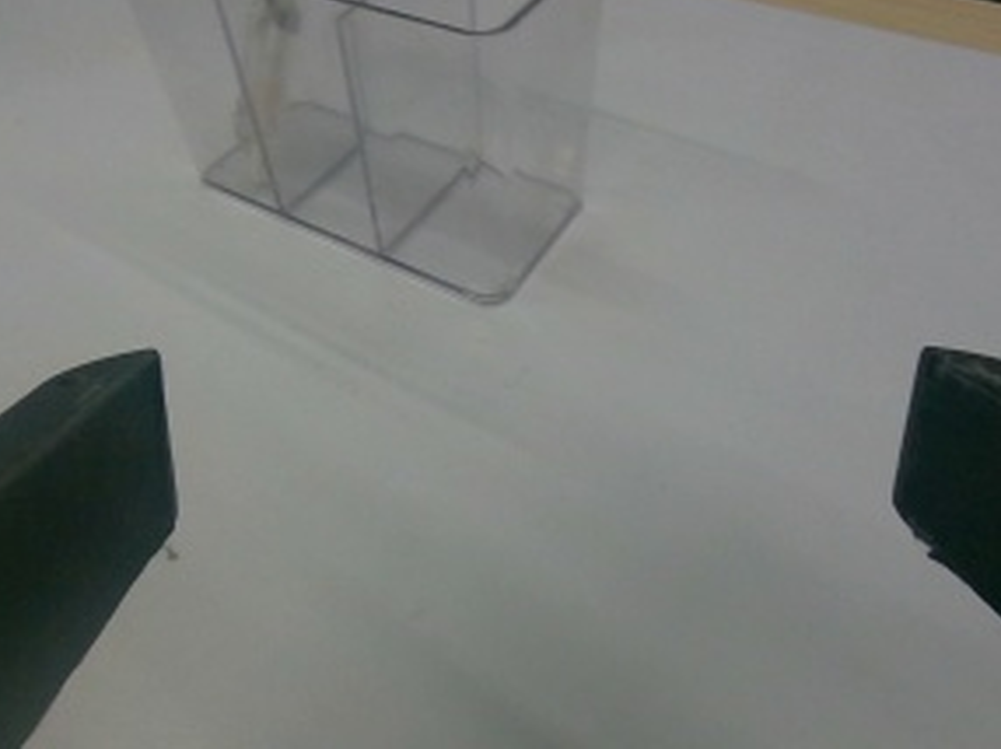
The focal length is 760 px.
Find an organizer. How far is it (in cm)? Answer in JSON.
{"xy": [397, 22], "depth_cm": 16.8}
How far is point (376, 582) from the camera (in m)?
0.17
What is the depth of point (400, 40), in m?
0.17
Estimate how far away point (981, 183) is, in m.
0.25
